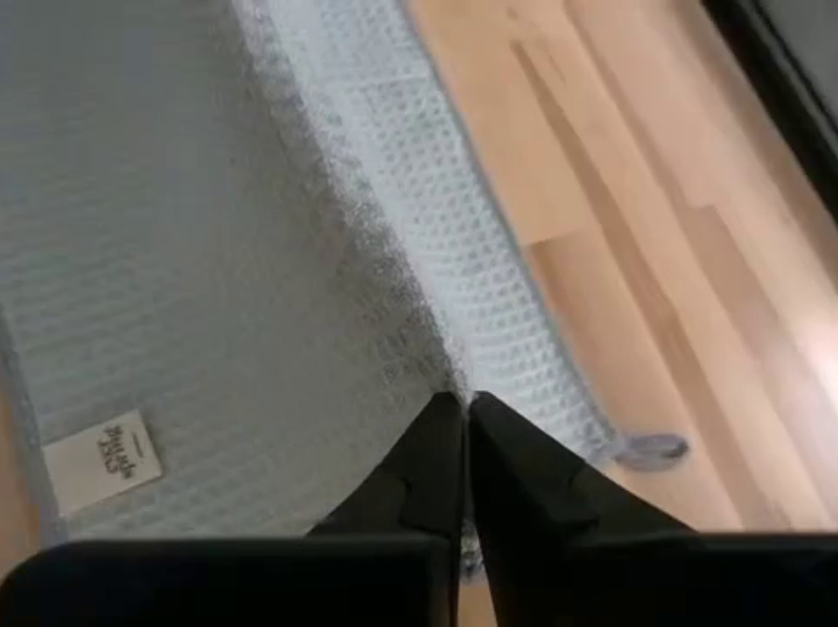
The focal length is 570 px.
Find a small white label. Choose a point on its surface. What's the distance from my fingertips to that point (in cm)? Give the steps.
Where the fingertips would meet: at (469, 417), depth ~ 10.9 cm
Small white label: at (102, 450), depth ~ 19.1 cm
Ahead = object depth - fingertip depth = 19.1 - 10.9 = 8.2 cm
Right of the fingertips ~ -11.5 cm
Down from the fingertips ~ 2.6 cm
Distance = sqrt(ahead**2 + right**2 + down**2) = sqrt(8.2**2 + (-11.5)**2 + 2.6**2) = 14.4 cm
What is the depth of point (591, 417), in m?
0.233
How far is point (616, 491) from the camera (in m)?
0.068
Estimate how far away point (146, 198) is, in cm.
22.3
